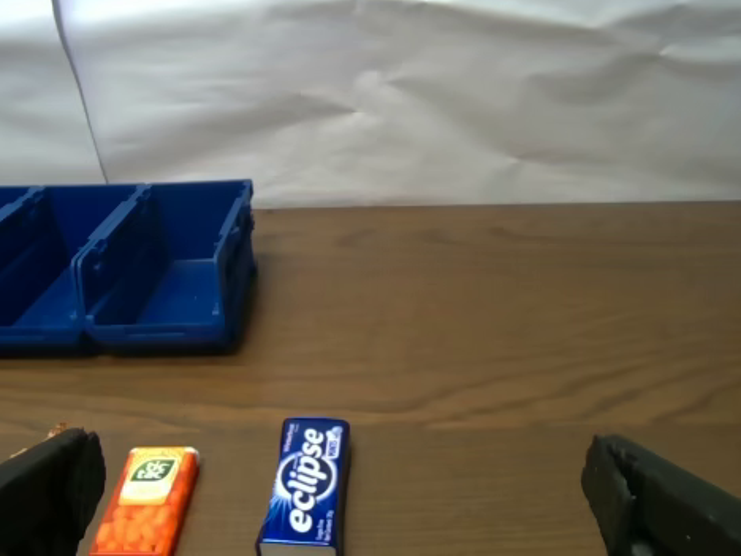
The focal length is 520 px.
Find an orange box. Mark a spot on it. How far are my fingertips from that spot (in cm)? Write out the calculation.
Where the fingertips would meet: pixel (350, 435), depth ≈ 9.9 cm
Orange box: pixel (141, 521), depth ≈ 25.1 cm
Ahead = object depth − fingertip depth = 25.1 − 9.9 = 15.2 cm
Right of the fingertips ≈ -10.1 cm
Down from the fingertips ≈ 8.9 cm
Straight-line distance = √(ahead² + right² + down²) = √(15.2² + (-10.1)² + 8.9²) = 20.3 cm
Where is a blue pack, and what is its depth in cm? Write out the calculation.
Pixel: (304, 518)
Edge pixels: (275, 485), (344, 491)
Span in pixels = √((344 − 275)² + (491 − 485)²) = 69 px
True span ≈ 3.5 cm
Distance from the camera = focal length × true span / span in pixels = 520 × 3.5 / 69 = 26.4 cm
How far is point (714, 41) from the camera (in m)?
0.513
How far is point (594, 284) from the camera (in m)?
0.462
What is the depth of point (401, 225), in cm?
57.2
